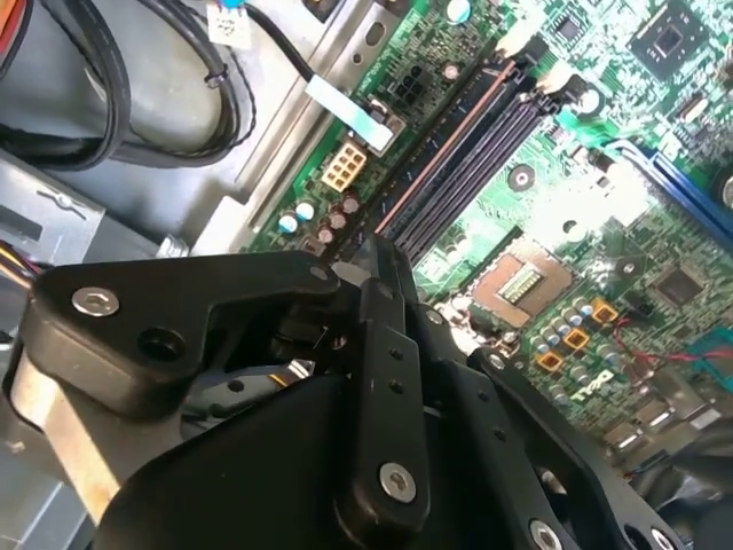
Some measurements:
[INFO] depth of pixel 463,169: 0.190 m
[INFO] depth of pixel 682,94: 0.181 m
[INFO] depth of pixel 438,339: 0.112 m
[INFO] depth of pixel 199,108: 0.198 m
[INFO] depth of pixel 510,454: 0.077 m
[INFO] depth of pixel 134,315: 0.071 m
